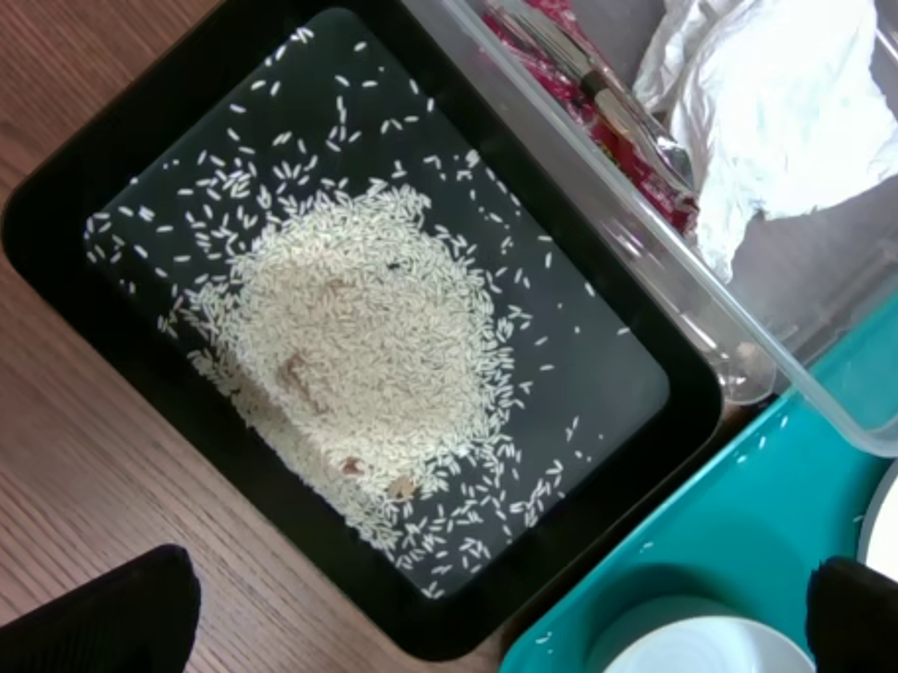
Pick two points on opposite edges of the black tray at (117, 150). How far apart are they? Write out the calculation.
True size ≈ 28.8 cm
Edges: (150, 71), (584, 552)
Size in the image = √((584 - 150)² + (552 - 71)²) = 648 px
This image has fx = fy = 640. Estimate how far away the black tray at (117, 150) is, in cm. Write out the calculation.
Depth = focal length × true size / size in the image = 640 × 28.8 / 648 = 28.4 cm
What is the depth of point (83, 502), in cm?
30.7
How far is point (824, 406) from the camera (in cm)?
27.0
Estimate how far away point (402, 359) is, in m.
0.310
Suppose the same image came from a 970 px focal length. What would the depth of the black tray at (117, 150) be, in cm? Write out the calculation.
Depth = focal length × true size / size in the image = 970 × 28.8 / 648 = 43.1 cm
